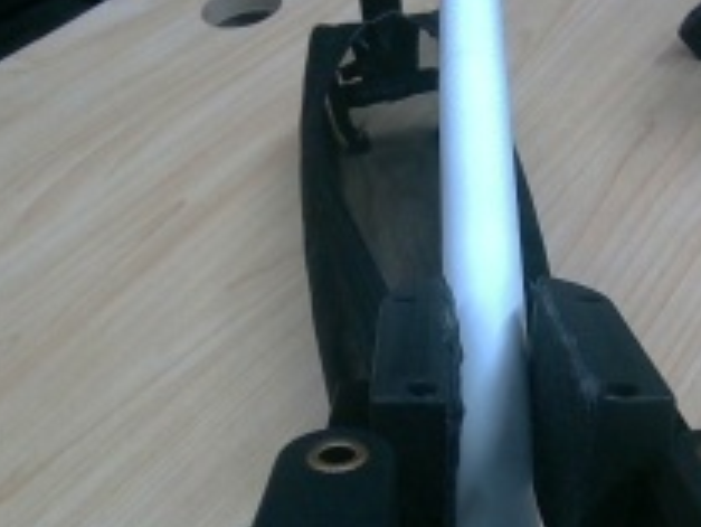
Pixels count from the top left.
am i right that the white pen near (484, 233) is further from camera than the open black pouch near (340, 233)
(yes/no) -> No.
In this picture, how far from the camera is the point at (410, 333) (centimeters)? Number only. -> 8.9
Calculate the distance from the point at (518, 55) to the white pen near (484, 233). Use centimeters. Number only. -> 31.0
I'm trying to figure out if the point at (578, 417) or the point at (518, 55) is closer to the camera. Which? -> point at (578, 417)
